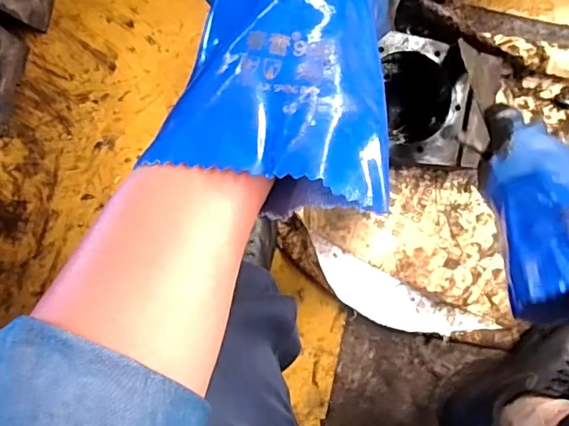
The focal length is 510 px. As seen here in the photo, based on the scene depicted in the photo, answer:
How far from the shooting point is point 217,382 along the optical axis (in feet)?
0.88

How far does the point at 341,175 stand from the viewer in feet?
0.68

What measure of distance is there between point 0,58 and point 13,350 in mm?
615

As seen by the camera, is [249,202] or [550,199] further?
[550,199]

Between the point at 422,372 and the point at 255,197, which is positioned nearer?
the point at 255,197

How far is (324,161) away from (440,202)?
55.3 cm

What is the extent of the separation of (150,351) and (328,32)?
158 millimetres

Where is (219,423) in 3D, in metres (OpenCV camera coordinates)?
(-0.035, 0.111, 0.273)

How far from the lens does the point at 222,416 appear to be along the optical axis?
27.4 cm

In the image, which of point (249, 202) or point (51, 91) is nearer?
point (249, 202)

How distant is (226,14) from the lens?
24.3 cm

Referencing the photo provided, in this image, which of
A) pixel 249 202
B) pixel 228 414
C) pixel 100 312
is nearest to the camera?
pixel 100 312

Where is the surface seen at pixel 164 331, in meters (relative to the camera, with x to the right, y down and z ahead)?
(-0.049, 0.048, 0.206)

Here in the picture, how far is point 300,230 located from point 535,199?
323mm

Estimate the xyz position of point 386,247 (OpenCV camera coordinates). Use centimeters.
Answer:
(13.8, 4.7, 71.5)

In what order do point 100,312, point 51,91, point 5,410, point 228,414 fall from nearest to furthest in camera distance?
point 5,410, point 100,312, point 228,414, point 51,91

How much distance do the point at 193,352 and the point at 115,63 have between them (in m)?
0.61

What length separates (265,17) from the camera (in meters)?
0.23

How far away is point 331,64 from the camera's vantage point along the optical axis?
226 millimetres

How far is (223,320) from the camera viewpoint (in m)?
0.24

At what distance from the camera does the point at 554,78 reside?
0.72 m

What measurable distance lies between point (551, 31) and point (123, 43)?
1.964ft

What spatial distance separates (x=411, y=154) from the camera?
66.3 centimetres
